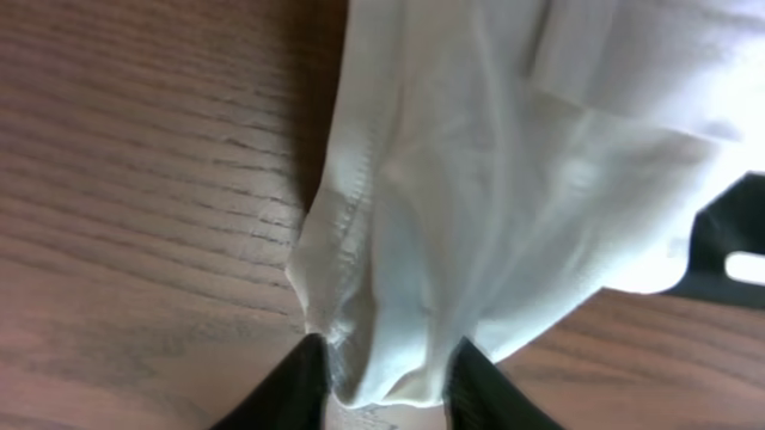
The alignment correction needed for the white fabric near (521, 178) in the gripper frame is 1.2 in to the right and 1.6 in up.
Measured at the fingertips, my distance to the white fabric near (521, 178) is 2.1 in.
